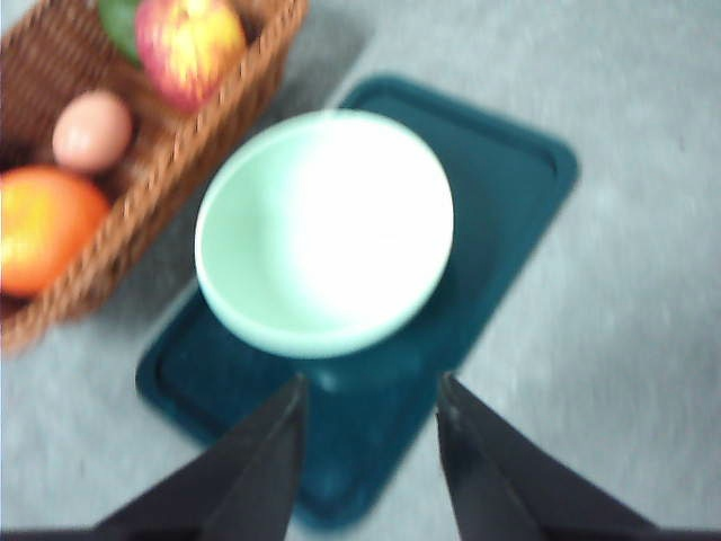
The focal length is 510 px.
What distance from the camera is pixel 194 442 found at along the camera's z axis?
28.7 centimetres

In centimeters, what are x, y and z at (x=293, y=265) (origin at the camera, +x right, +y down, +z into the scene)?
(-4.7, -0.2, 30.8)

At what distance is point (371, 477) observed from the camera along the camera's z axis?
26.2 centimetres

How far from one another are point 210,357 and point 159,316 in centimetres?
5.0

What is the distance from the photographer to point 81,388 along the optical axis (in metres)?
0.316

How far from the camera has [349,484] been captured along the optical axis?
10.40 inches

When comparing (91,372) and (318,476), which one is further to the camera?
(91,372)

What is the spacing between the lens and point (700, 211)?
290mm

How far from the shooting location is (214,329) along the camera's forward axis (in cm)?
31.1

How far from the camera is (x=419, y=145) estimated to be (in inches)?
10.54

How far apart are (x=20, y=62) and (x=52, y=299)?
0.666ft

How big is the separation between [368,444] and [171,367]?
0.420ft

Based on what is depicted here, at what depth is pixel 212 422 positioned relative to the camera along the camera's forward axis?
0.949ft

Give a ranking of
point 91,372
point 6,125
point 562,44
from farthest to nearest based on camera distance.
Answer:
point 6,125 → point 562,44 → point 91,372

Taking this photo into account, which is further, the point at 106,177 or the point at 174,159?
the point at 106,177

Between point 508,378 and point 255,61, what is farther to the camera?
point 255,61

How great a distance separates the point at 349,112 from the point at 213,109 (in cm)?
9.5

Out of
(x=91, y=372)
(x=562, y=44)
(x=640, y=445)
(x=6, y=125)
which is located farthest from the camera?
(x=6, y=125)

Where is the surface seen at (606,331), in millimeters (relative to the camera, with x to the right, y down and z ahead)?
(127, 34, 275)

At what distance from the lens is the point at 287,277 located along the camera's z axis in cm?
30.5

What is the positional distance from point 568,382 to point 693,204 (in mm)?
128

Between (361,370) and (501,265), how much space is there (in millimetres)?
100

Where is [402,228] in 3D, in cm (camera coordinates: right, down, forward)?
(1.9, -2.3, 29.2)
